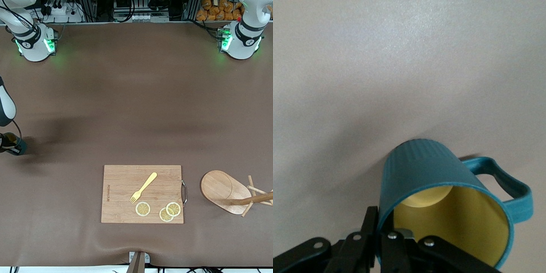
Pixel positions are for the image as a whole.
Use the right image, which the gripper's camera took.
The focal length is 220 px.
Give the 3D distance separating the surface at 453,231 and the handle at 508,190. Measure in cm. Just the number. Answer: 5.8
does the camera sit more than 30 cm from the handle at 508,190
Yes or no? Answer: no
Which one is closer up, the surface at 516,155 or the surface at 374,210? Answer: surface at 374,210
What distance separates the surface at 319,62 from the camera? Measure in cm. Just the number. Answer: 17.8
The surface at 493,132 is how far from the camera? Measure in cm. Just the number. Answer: 21.8
